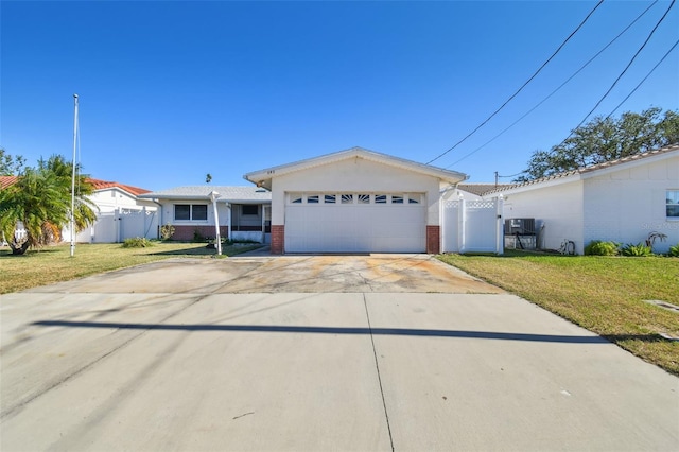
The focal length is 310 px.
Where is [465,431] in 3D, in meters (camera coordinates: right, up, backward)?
(0.88, -1.44, -2.15)

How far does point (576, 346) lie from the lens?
3.47 meters

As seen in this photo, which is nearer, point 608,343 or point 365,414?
point 365,414

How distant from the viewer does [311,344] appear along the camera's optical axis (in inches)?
139

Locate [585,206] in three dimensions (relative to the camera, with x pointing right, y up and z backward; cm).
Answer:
(920, 73, -1149)

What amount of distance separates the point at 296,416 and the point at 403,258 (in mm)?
8764

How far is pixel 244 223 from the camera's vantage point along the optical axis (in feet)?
66.5

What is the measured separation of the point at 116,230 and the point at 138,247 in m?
5.39

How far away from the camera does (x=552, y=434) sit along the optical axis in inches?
83.3

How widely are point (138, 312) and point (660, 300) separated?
8502 millimetres

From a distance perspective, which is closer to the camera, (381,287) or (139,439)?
(139,439)

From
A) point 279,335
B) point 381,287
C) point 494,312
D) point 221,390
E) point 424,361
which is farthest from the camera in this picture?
point 381,287

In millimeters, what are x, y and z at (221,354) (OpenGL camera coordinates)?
(-1270, -1384, -3295)

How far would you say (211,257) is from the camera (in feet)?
36.2

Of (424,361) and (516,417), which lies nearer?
(516,417)

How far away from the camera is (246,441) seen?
2.06m

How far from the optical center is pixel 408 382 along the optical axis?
2762 mm

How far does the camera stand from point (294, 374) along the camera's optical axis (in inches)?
114

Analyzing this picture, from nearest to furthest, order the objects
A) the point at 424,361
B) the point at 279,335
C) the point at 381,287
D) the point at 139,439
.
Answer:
the point at 139,439 → the point at 424,361 → the point at 279,335 → the point at 381,287

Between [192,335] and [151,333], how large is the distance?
564 mm

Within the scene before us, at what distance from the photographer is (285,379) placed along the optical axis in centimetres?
281

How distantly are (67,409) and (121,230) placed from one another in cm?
2044

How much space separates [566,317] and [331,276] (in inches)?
181
